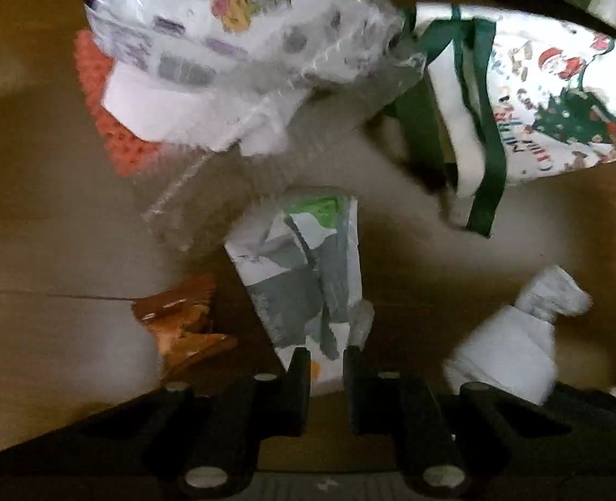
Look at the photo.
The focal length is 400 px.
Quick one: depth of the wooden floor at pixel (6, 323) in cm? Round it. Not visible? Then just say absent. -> approx. 23 centimetres
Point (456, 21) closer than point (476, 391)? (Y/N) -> N
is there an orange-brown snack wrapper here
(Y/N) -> Y
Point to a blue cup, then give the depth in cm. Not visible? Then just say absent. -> absent
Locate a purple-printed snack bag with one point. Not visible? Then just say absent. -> (221, 25)
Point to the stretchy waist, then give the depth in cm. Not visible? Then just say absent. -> absent
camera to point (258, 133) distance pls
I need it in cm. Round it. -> approx. 23 centimetres
